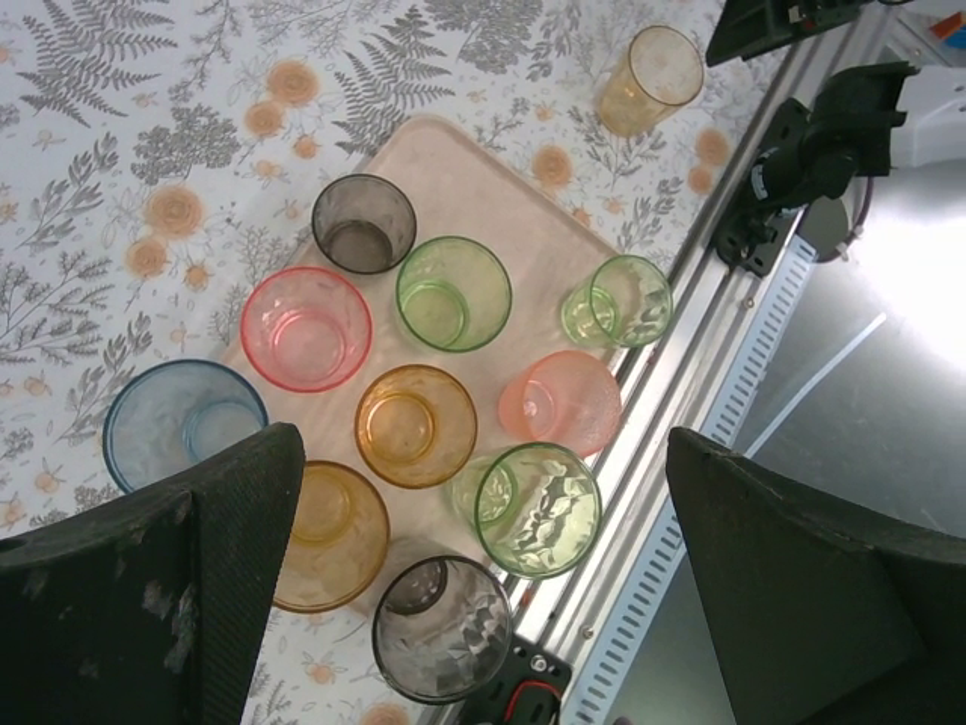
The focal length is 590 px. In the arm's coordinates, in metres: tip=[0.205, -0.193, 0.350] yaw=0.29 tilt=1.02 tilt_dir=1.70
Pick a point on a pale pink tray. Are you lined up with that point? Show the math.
Pale pink tray: pixel (464, 195)
Where the gripper would land if lowered straight down: (381, 440)
Error right in the picture ≈ 0.068 m
Error up in the picture ≈ 0.214 m
Picture right, in the arm's axes = (cos(yaw), sin(yaw)) = (cos(0.29), sin(0.29)) = (0.958, 0.286)
Picture up, in the arm's axes = (-sin(yaw), cos(yaw)) = (-0.286, 0.958)
Move = error right × picture right + error up × picture up = 0.068 × (0.958, 0.286) + 0.214 × (-0.286, 0.958) = (0.004, 0.224) m
Goal = tip + move = (0.205, -0.193) + (0.004, 0.224) = (0.209, 0.031) m
Distance to move = √(0.004² + 0.224²) = 0.224 m
Lined up (within 0.02 m)? 0.224 ≥ 0.02, so no
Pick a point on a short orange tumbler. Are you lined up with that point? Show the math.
Short orange tumbler: pixel (565, 401)
Where the gripper would land if lowered straight down: (381, 440)
Error right in the picture ≈ 0.128 m
Error up in the picture ≈ 0.028 m
Picture right, in the arm's axes = (cos(yaw), sin(yaw)) = (cos(0.29), sin(0.29)) = (0.958, 0.286)
Picture up, in the arm's axes = (-sin(yaw), cos(yaw)) = (-0.286, 0.958)
Move = error right × picture right + error up × picture up = 0.128 × (0.958, 0.286) + 0.028 × (-0.286, 0.958) = (0.115, 0.063) m
Goal = tip + move = (0.205, -0.193) + (0.115, 0.063) = (0.320, -0.130) m
Distance to move = √(0.115² + 0.063²) = 0.131 m
Lined up (within 0.02 m)? 0.131 ≥ 0.02, so no
